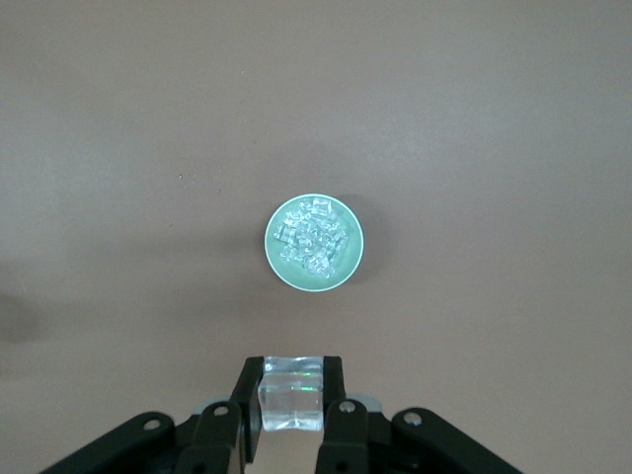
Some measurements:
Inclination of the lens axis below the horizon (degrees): 81
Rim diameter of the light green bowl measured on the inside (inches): 5
